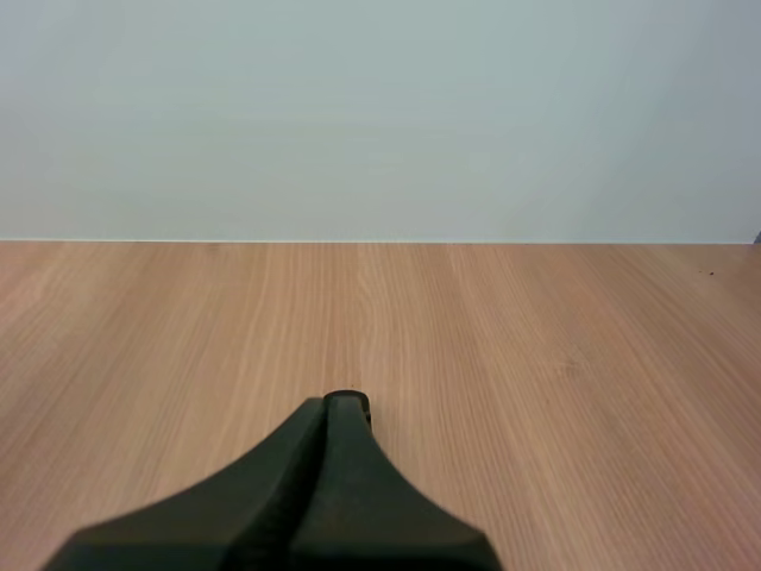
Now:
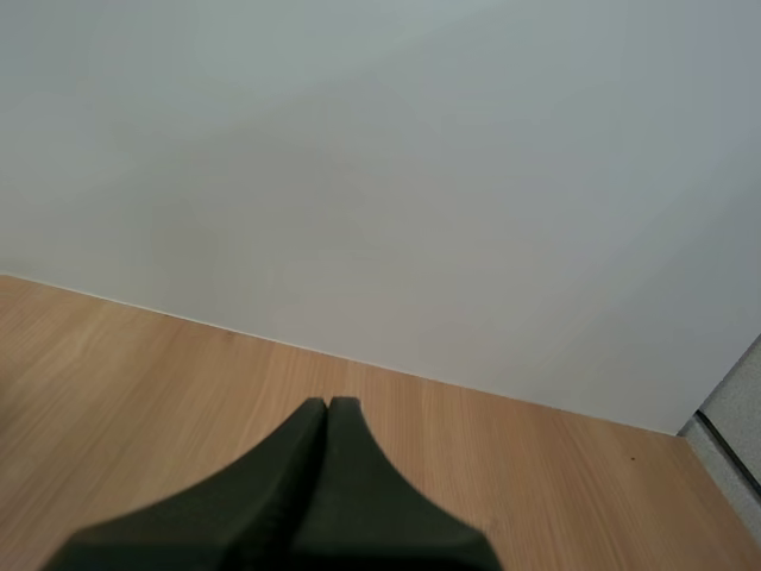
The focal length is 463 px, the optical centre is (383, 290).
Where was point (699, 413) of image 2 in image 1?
out of view
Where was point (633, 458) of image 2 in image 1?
[712, 273]
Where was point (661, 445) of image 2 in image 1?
[740, 255]
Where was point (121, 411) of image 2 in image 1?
[99, 340]
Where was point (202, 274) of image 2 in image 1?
[160, 178]
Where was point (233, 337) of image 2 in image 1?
[219, 247]
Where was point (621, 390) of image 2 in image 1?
[681, 202]
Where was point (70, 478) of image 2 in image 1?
[48, 417]
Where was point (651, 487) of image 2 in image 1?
[742, 296]
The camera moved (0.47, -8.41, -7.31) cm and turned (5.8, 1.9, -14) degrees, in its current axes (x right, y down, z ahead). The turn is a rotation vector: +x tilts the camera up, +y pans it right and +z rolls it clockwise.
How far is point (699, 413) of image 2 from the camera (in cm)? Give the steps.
Same point in image 1: out of view, so can't triangulate
Depth ≈ 53.1 cm
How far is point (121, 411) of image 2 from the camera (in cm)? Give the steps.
Same point in image 1: (99, 340)
Lens distortion: small
With the camera's turn undone = (99, 340) rotated by (-5.8, -1.9, 14) degrees = (65, 314)
Parallax in y = 314 - 411 = -97 px
Pixels from centre = 314 - 290 = 24 px
Depth = (focal length × move down - pixels from centre × move ahead) / parallax = (463 × (-8.41) - 24 × (-7.31)) / (-97) = (-3893.83 - (-175.44)) / (-97) = -3718.39 / (-97) = 38.3 cm
